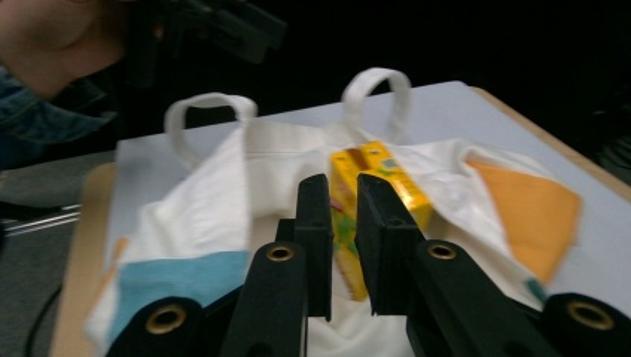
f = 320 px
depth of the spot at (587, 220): 0.317 m
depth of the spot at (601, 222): 0.316 m
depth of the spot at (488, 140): 0.409 m
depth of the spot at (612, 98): 1.309 m
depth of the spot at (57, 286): 0.976 m
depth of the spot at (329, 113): 0.447 m
